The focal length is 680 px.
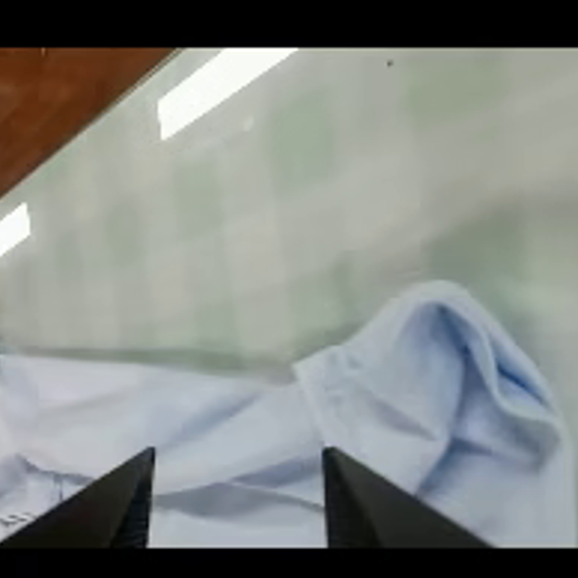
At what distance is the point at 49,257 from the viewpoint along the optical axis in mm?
508

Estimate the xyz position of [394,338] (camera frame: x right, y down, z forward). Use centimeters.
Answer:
(4.2, 2.0, 27.5)

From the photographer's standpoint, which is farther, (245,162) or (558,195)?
(245,162)

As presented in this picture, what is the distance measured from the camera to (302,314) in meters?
0.323

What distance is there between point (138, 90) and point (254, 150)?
0.114 m

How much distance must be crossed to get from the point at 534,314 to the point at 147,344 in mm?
245

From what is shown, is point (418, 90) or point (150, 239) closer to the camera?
point (418, 90)

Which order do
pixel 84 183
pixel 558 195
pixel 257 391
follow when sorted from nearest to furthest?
pixel 558 195 → pixel 257 391 → pixel 84 183

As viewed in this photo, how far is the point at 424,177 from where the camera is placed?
27.5 cm

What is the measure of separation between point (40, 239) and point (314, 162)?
0.288 m

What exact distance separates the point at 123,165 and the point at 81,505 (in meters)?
0.317

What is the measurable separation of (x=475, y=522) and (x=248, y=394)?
12.7 centimetres

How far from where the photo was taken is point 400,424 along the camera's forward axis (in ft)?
0.912

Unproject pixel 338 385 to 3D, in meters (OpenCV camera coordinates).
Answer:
(0.021, 0.042, 0.298)

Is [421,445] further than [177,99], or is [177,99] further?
[177,99]

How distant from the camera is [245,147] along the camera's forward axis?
0.348 m

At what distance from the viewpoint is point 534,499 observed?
244 mm

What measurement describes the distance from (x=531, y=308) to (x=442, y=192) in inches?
2.21

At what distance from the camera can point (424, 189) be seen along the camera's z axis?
0.275 metres

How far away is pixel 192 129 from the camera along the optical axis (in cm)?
37.8

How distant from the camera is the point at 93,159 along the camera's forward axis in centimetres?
45.6

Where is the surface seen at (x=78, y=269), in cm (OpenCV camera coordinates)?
(-14.9, -1.4, 47.6)

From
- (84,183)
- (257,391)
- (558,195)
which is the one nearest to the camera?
(558,195)
